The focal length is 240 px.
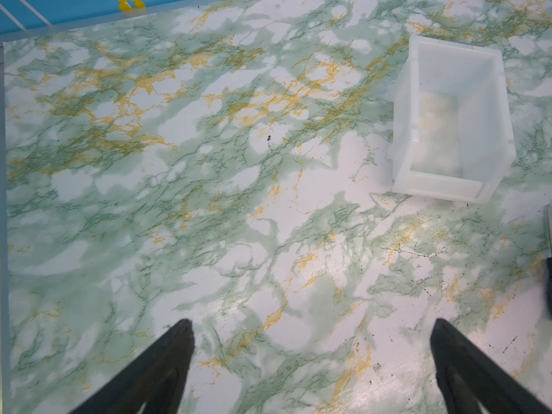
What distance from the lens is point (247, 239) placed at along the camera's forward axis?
12.32 inches

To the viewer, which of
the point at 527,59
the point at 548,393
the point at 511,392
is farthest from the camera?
the point at 527,59

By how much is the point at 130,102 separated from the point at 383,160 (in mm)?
363

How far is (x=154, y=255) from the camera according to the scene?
0.32 meters

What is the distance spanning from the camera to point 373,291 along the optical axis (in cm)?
28.7

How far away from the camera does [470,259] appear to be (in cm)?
28.5

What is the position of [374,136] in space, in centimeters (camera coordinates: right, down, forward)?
(14.4, -9.6, 33.2)

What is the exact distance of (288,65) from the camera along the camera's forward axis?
368 millimetres

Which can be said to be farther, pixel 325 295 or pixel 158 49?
pixel 158 49

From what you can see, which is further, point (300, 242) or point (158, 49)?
point (158, 49)

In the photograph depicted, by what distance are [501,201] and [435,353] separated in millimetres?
336

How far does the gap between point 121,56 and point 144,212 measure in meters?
0.23

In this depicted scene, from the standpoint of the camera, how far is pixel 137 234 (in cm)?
32.4

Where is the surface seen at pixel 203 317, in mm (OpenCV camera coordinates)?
(-79, 116, 297)

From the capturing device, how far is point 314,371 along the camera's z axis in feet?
0.90

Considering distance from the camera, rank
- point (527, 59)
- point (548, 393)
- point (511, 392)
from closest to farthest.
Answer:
1. point (511, 392)
2. point (548, 393)
3. point (527, 59)

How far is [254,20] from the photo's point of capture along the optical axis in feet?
1.28

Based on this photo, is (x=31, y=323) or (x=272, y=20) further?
(x=272, y=20)

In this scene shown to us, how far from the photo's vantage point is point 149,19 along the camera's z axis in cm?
40.1

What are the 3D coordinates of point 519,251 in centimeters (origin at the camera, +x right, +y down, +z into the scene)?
(32.1, 5.7, 28.2)

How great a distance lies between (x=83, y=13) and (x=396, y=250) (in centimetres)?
58.6

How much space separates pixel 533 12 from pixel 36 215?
0.84 meters
